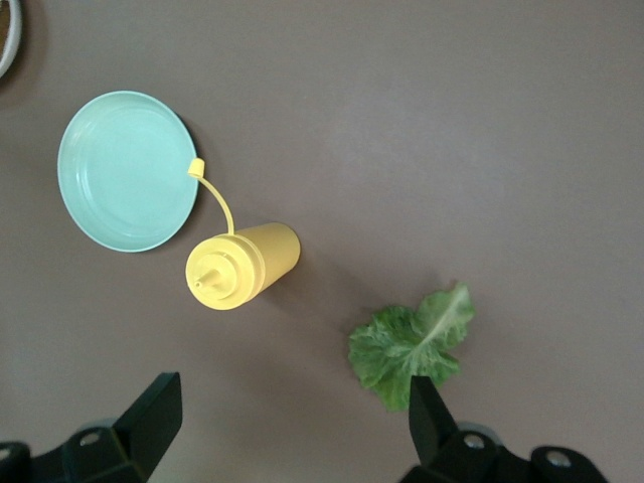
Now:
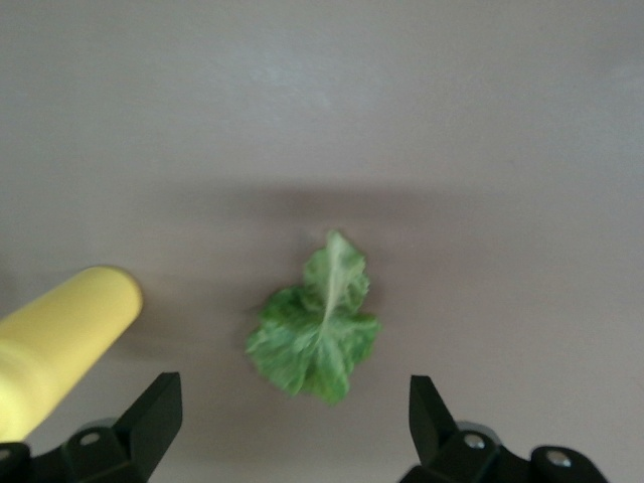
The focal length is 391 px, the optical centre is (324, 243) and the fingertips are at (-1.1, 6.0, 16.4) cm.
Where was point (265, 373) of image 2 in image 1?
[352, 360]
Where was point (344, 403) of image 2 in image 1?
[400, 415]
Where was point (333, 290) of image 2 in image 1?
[440, 325]
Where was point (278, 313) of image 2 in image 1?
[387, 321]
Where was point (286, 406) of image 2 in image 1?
[353, 394]
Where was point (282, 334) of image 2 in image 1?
[384, 337]
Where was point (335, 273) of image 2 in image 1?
[449, 313]
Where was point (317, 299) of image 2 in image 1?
[423, 326]
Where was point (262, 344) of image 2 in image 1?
[364, 337]
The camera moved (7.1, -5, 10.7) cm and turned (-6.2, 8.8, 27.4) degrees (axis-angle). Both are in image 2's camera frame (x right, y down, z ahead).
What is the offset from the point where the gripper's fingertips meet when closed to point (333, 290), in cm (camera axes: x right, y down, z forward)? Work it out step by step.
In image 1: (440, 325)
Lens distortion: small
Corrected for the turn = (440, 325) rotated by (6.2, -8.8, -27.4) degrees = (392, 235)
Shift in x = 392 - 333 = 59 px
Pixels from centre = 392 - 324 = 68 px
Depth = (focal length · move right - pixels from centre · move ahead) / shift = (391 · 7.1 - 68 · 10.7) / 59 = (2776.1 - 727.6) / 59 = 2048.5 / 59 = 34.7 cm
Right of the camera = (x - centre x) · depth / focal length = (333 - 324) · 34.7 / 391 = 0.8 cm
Down from the camera = (y - centre y) · depth / focal length = (290 - 243) · 34.7 / 391 = 4.2 cm
From the fingertips = (right, down, depth) - fingertips = (0.8, 4.2, 34.7) - (-1.1, 6.0, 16.4) = (1.9, -1.8, 18.3) cm
Would the fingertips close on that exact spot? no
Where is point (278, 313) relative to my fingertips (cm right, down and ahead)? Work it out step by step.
In image 1: (387, 321)
Lens distortion: small
Corrected for the turn = (387, 321) rotated by (6.2, -8.8, -27.4) degrees = (346, 256)
Shift in x = 346 - 278 = 68 px
Pixels from centre = 346 - 324 = 22 px
Depth = (focal length · move right - pixels from centre · move ahead) / shift = (391 · 7.1 - 22 · 10.7) / 68 = (2776.1 - 235.4) / 68 = 2540.7 / 68 = 37.4 cm
Right of the camera = (x - centre x) · depth / focal length = (278 - 324) · 37.4 / 391 = -4.4 cm
Down from the camera = (y - centre y) · depth / focal length = (313 - 243) · 37.4 / 391 = 6.7 cm
From the fingertips = (right, down, depth) - fingertips = (-4.4, 6.7, 37.4) - (-1.1, 6.0, 16.4) = (-3.3, 0.7, 21.0) cm
Would the fingertips close on that exact spot? no
